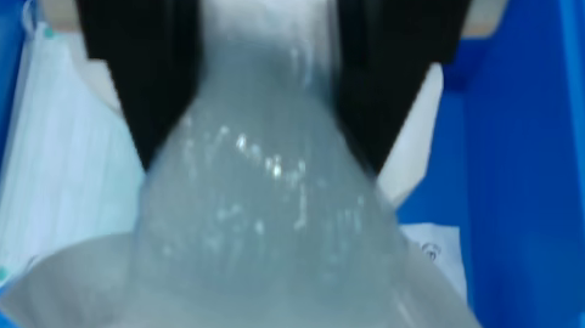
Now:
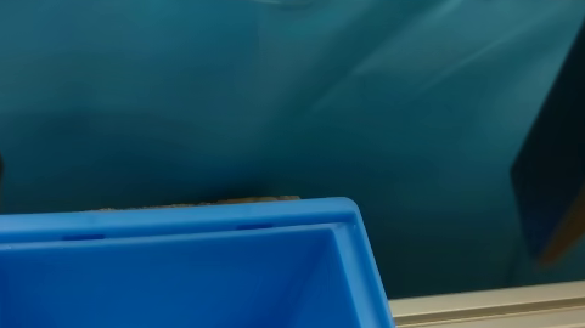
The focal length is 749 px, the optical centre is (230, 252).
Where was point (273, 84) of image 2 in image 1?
out of view
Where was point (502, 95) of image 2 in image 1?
out of view
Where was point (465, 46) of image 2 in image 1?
out of view
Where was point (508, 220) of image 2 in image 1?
out of view
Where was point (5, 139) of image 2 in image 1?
out of view
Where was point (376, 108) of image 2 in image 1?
out of view
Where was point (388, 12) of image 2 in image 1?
out of view
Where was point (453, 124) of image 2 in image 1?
out of view
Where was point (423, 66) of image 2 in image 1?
out of view
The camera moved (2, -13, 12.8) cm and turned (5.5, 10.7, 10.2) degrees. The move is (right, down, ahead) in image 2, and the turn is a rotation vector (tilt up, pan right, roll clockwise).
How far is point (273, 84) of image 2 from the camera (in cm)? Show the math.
Match in image 1: out of view, so can't triangulate
Depth ≈ 45.7 cm
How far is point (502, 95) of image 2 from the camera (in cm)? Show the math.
Match in image 1: out of view, so can't triangulate
Depth ≈ 50.4 cm
